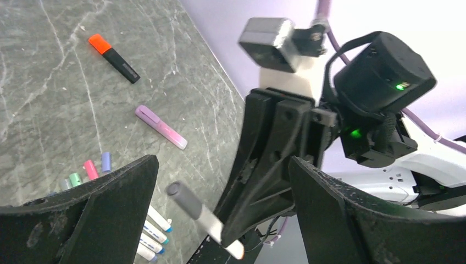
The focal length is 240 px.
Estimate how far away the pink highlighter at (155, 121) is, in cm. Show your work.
True size ≈ 11.8 cm
Edges: (137, 107), (186, 145)
Size in pixels = √((186 − 137)² + (145 − 107)²) = 62 px
Depth = focal length × true size ÷ size in pixels = 240 × 11.8 ÷ 62 = 45.7 cm
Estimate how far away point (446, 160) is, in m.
0.327
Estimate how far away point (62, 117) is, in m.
0.351
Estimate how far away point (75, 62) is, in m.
0.399
